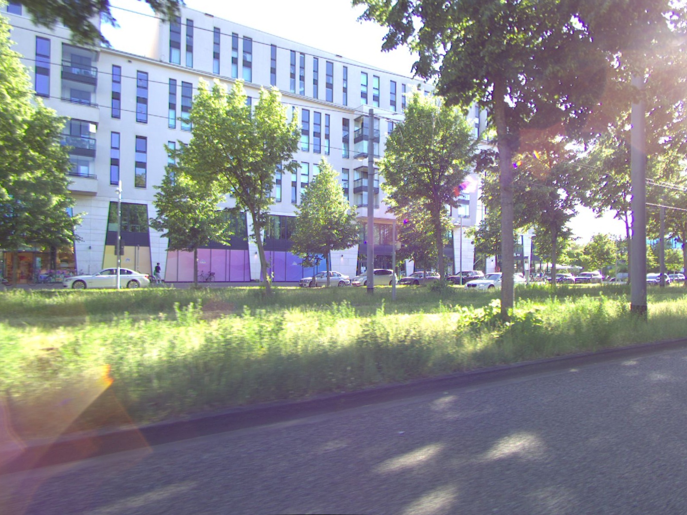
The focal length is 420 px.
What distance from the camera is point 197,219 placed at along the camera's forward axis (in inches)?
1020

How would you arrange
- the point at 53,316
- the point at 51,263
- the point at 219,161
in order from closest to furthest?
the point at 53,316
the point at 219,161
the point at 51,263

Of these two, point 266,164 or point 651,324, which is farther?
point 266,164

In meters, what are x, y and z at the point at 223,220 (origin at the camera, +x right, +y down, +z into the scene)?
(-8.24, -2.40, 28.47)

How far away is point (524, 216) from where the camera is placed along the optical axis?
27531mm

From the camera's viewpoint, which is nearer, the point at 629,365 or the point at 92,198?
the point at 629,365

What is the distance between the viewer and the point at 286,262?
45.5m

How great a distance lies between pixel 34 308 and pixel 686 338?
1607 cm

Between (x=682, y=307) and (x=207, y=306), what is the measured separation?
43.8 feet

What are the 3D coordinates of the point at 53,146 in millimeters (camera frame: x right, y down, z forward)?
(-9281, -3406, 13085)

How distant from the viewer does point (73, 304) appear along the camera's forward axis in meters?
12.5

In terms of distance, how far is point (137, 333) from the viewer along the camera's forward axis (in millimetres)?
6461

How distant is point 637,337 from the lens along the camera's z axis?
839 centimetres

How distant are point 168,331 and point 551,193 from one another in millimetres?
27334

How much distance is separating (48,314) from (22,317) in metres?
1.38

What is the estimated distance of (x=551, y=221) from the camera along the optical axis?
1120 inches

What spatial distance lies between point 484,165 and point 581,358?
4.03m

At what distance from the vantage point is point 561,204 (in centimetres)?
2918

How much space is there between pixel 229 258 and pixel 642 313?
119 feet

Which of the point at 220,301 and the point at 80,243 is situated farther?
the point at 80,243

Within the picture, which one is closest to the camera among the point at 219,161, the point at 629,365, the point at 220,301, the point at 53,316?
the point at 629,365

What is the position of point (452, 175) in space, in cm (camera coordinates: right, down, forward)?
(597, -438, 2378)

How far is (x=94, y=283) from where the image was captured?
2563 cm
